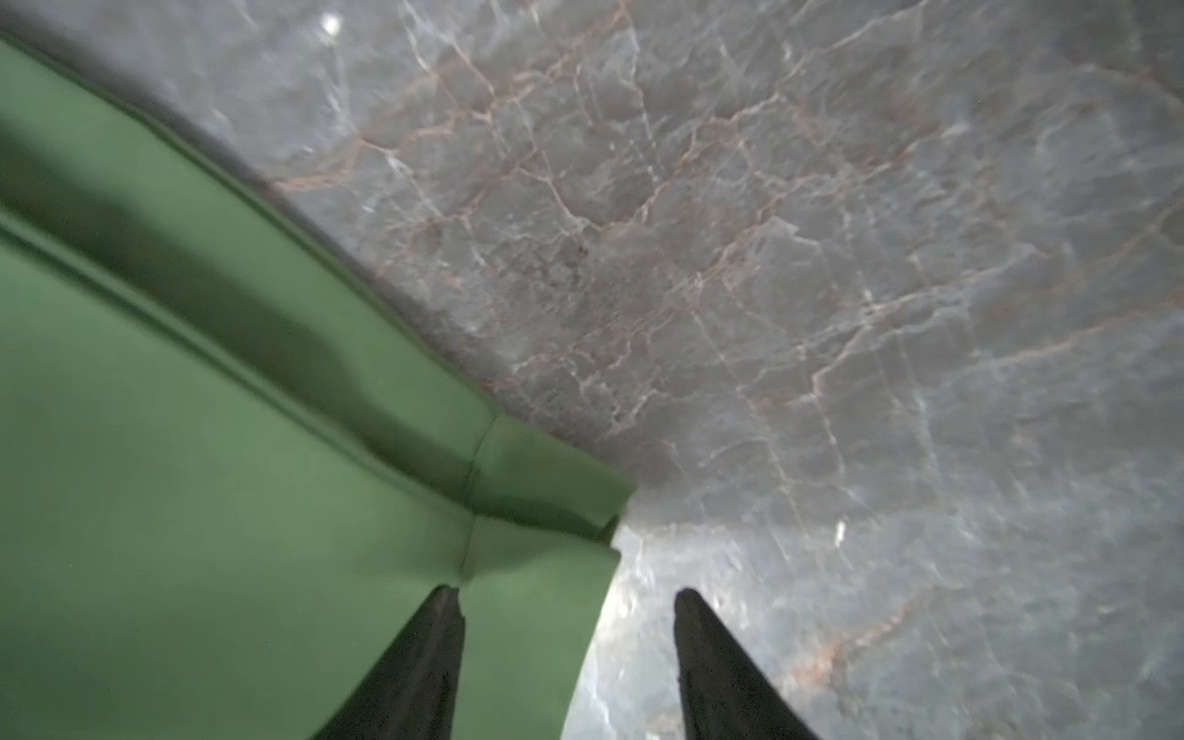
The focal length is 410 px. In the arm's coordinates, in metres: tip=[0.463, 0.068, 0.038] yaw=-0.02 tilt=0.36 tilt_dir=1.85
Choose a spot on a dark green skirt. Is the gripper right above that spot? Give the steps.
Dark green skirt: at (256, 468)
Spot straight below the gripper: (579, 565)
Offset right in the picture ≈ -0.086 m
Offset up in the picture ≈ 0.023 m
Picture right, in the arm's axes = (cos(yaw), sin(yaw)) = (cos(-0.02), sin(-0.02)) = (1.000, -0.020)
Picture up, in the arm's axes = (-sin(yaw), cos(yaw)) = (0.020, 1.000)
Move = offset right × picture right + offset up × picture up = -0.086 × (1.000, -0.020) + 0.023 × (0.020, 1.000) = (-0.086, 0.025) m
Goal = tip + move = (0.463, 0.068) + (-0.086, 0.025) = (0.377, 0.093) m
Length of the move = √((-0.086)² + 0.025²) = 0.090 m
Lined up (within 0.02 m)? 0.090 ≥ 0.02, so no
